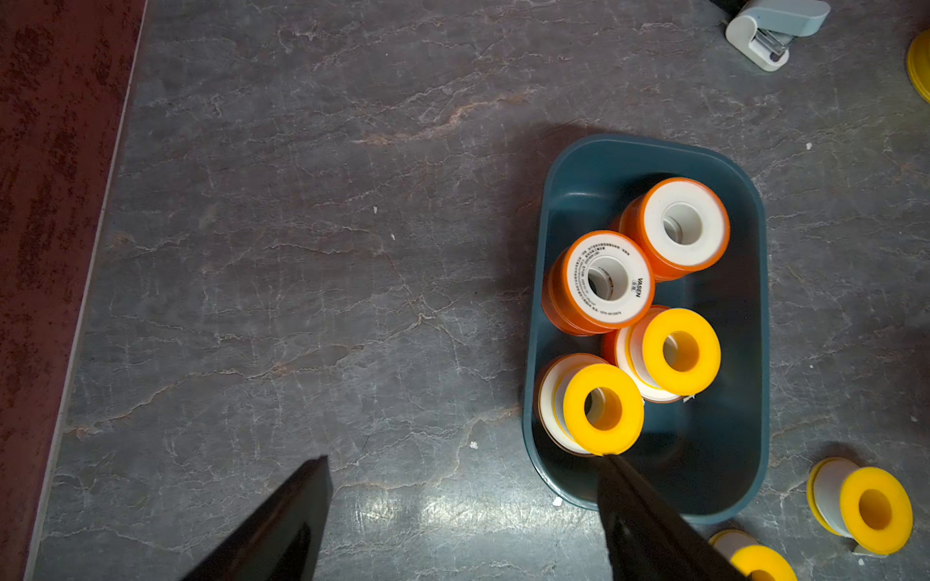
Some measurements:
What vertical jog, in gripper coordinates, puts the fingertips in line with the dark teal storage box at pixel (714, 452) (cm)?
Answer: You'd move 12.4 cm down.
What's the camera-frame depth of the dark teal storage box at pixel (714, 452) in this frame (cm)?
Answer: Depth: 24.3 cm.
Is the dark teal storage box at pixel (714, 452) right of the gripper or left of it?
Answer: Confirmed: right.
